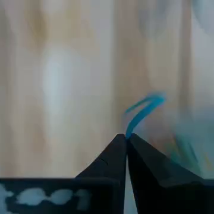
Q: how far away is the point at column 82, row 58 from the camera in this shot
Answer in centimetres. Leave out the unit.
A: 26.2
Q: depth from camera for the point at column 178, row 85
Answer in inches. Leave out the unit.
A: 10.4
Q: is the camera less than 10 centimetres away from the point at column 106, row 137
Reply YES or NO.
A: NO
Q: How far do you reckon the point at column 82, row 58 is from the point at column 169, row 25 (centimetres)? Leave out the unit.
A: 12.6
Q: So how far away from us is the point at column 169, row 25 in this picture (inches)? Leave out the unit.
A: 10.2
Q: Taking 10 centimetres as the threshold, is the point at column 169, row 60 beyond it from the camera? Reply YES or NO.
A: YES
